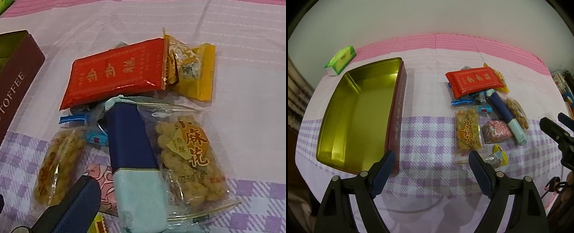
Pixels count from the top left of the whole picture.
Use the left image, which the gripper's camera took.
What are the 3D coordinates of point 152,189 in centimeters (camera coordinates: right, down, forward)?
(0.5, 4.9, 16.9)

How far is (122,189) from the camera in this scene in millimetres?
170

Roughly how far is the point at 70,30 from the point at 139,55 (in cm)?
19.3

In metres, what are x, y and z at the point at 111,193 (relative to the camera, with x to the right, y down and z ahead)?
(-0.025, 0.056, 0.184)

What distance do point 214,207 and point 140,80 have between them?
11.6 centimetres

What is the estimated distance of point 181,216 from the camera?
16.0 centimetres

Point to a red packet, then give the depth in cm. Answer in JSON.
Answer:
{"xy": [117, 74], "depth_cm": 22.8}

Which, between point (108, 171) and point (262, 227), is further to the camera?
point (108, 171)

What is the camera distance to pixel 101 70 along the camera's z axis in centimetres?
23.9

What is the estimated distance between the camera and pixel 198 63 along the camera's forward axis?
22.8 centimetres

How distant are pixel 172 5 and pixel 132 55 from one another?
145mm

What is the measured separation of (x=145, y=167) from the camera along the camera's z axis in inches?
7.06

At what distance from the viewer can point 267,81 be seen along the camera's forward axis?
21.9 cm

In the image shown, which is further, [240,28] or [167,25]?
[167,25]

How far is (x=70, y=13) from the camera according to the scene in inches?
15.91

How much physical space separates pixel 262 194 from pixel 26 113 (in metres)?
0.266

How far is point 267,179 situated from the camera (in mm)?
171
